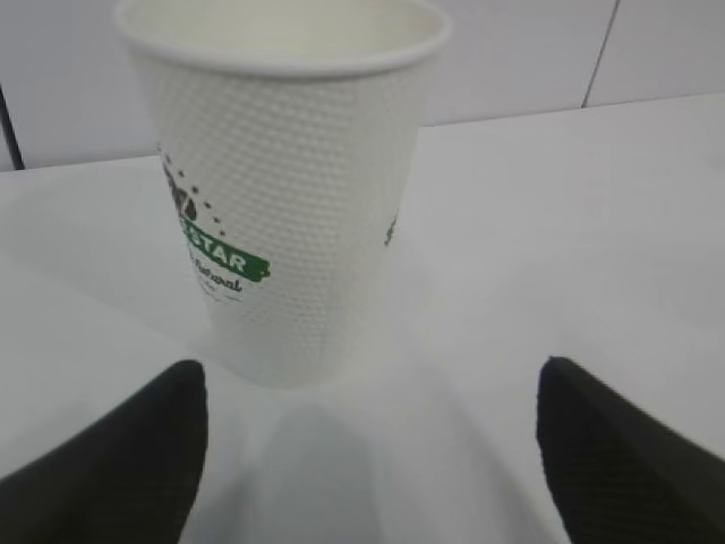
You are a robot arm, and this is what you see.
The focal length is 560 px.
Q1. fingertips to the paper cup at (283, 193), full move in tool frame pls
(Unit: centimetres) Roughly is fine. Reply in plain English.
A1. The TCP reaches the paper cup at (283, 193) after a tool-frame translation of 2 centimetres left, 4 centimetres up and 3 centimetres forward.

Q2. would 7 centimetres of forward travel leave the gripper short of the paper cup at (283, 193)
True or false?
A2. False

